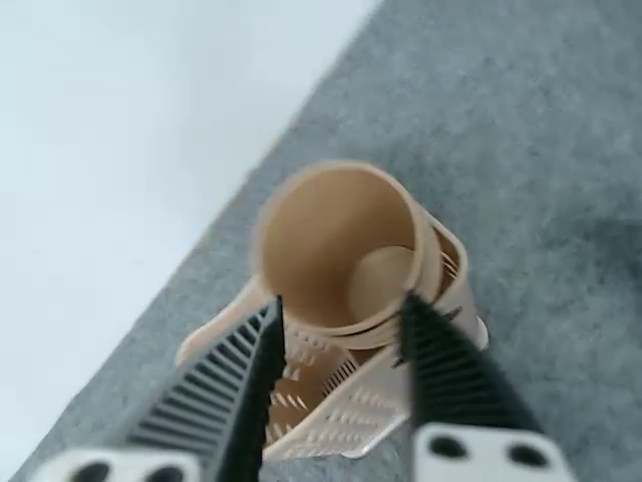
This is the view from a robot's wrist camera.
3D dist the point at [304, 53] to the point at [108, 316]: 35 cm
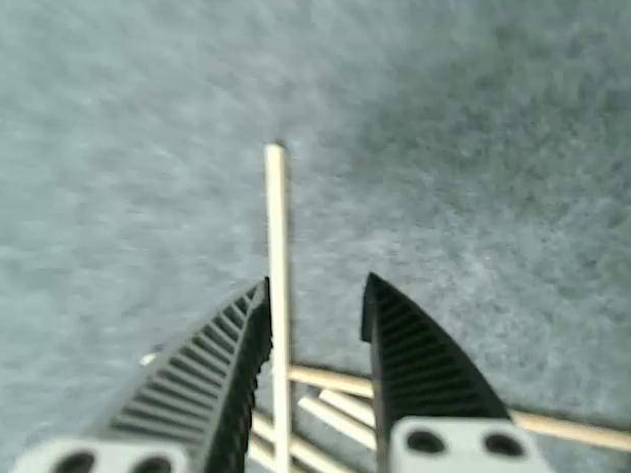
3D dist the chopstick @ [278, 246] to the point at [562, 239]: 11 cm
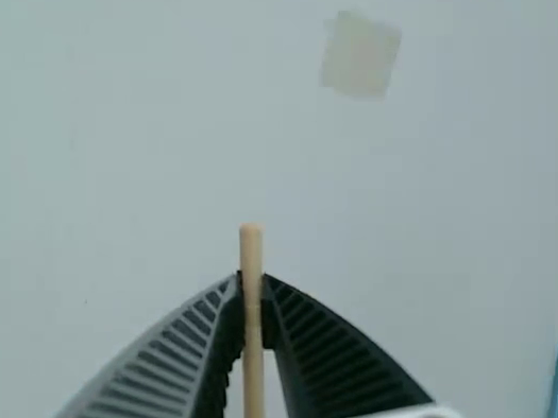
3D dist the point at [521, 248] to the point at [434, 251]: 9 cm
